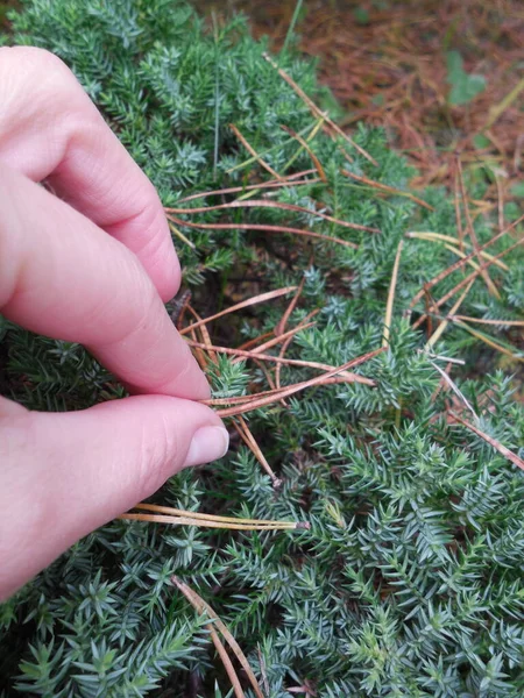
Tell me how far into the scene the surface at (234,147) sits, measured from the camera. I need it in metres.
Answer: 0.23
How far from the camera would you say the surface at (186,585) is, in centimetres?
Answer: 17
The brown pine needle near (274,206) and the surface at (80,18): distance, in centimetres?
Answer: 7
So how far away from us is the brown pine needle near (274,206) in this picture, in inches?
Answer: 8
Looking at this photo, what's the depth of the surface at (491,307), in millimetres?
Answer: 224
